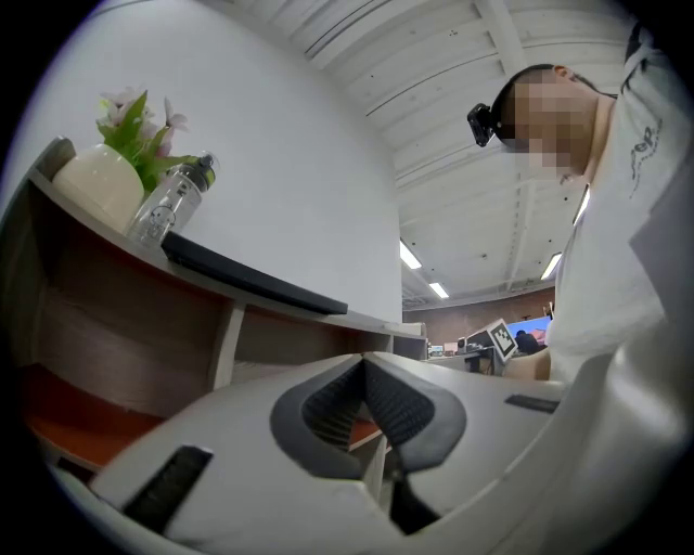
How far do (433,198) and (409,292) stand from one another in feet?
9.181

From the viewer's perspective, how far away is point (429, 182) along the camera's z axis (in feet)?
5.262

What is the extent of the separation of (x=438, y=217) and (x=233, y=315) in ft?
8.084

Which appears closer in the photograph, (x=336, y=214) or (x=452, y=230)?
(x=336, y=214)

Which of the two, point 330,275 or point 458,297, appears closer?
point 330,275

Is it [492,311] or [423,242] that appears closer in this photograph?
[423,242]

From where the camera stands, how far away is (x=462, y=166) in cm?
133.1

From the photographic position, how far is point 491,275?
3294 millimetres

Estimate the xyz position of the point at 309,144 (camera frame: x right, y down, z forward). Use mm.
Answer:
(-153, -451, 469)

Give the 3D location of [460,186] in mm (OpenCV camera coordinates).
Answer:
(1237, -1016, 1565)

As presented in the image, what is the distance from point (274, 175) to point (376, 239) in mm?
457

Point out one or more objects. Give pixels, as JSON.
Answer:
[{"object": "bottle", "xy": [168, 201]}]

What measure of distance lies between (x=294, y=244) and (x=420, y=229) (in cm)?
234.3

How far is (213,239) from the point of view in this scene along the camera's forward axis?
0.234 metres

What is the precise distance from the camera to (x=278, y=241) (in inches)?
13.21

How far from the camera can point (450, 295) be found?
4.462 metres

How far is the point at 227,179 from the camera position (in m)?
0.261

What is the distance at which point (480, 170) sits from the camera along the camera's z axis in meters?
1.308
